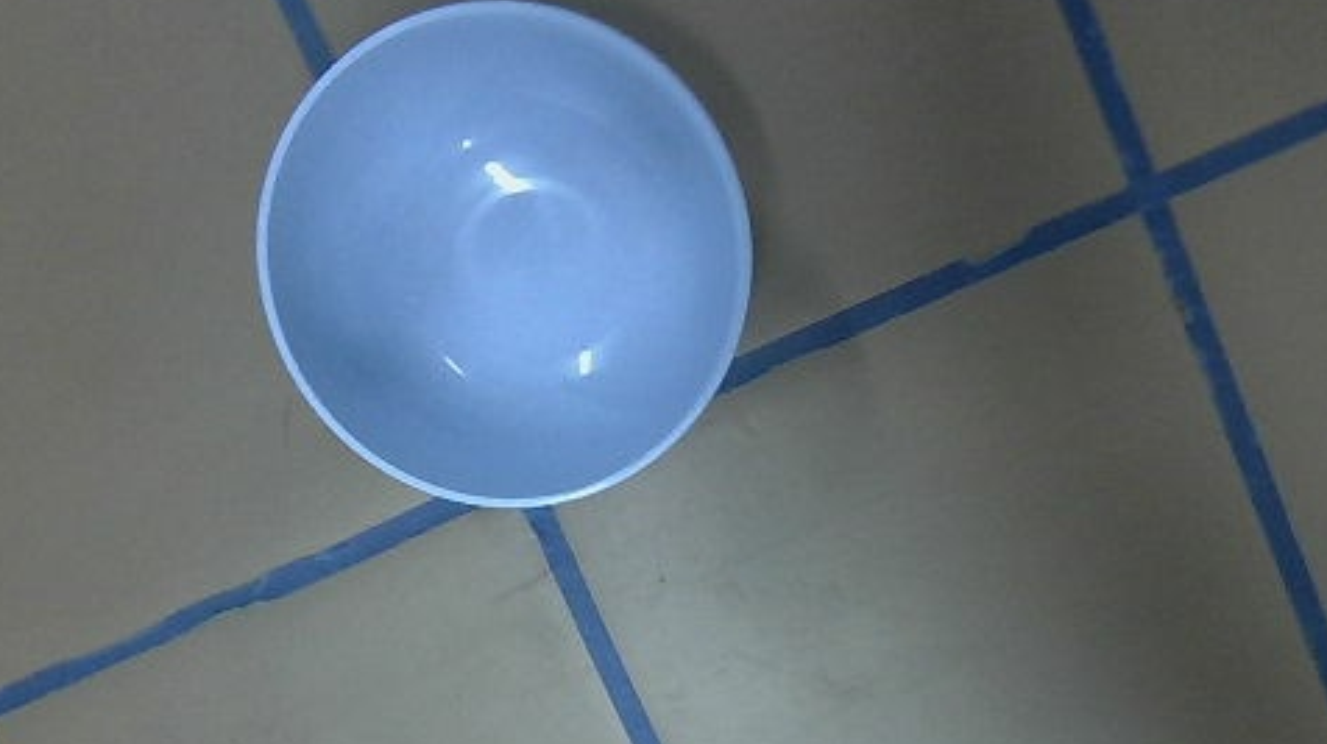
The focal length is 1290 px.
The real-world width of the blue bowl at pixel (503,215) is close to 15 centimetres.
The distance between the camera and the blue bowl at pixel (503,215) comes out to 45 centimetres.
